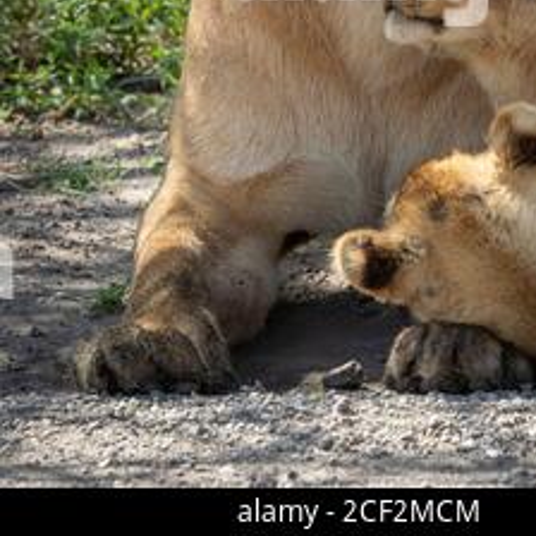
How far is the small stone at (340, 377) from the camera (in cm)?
943.7
